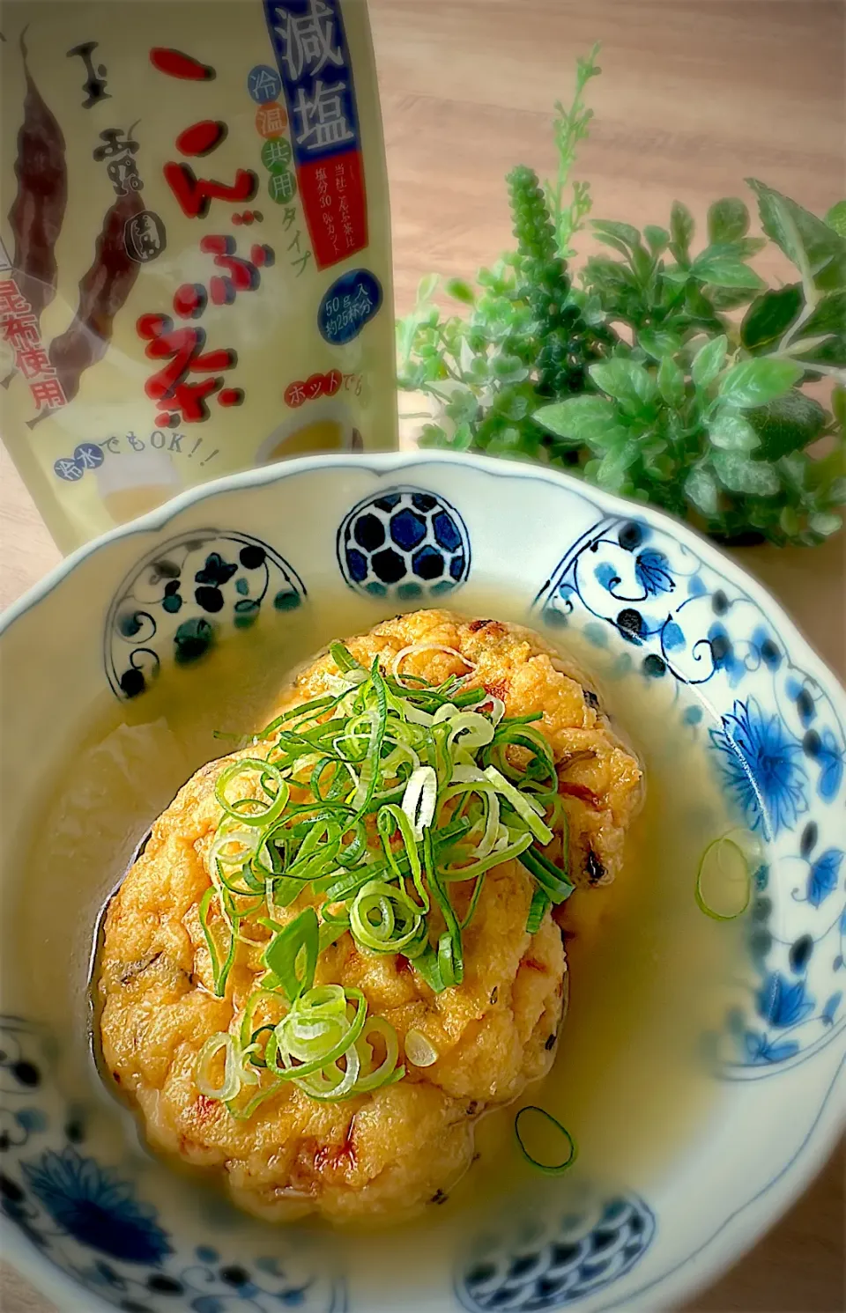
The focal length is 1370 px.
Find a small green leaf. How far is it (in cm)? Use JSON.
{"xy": [758, 381], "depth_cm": 35.5}
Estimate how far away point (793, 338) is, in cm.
38.6
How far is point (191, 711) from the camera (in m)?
0.382
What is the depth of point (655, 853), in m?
0.360
